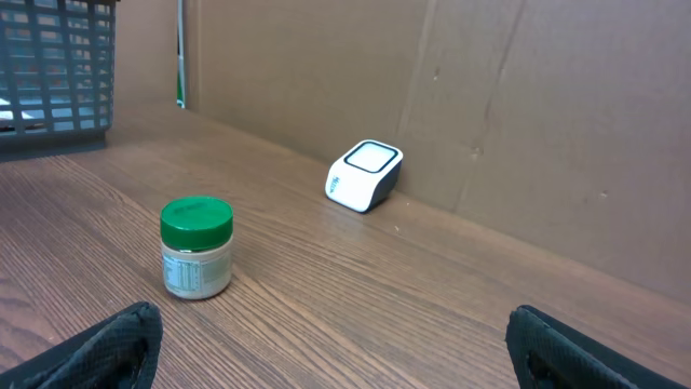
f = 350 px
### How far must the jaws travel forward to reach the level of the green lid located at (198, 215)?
Close to 8.6 inches.

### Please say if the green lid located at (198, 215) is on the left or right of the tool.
Confirmed: left.

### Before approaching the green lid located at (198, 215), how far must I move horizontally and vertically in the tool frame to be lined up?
Move 5.4 inches left and 3.4 inches down.

